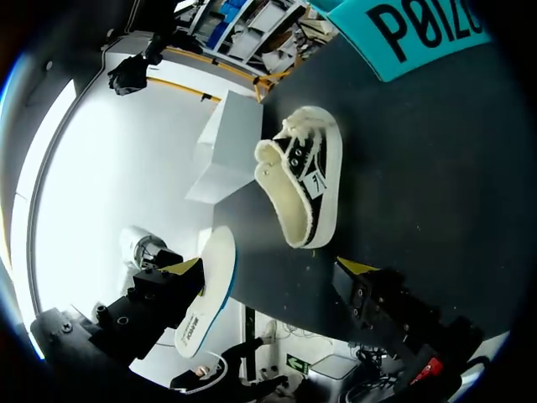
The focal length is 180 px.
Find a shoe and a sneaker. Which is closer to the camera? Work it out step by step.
Shoe: at (269, 336), depth ~ 129.8 cm
Sneaker: at (299, 168), depth ~ 23.5 cm
Depths: 23.5 < 129.8
Closer to the camera: sneaker
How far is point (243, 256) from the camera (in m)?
0.479
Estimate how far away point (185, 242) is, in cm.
139.3
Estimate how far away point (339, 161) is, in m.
0.267
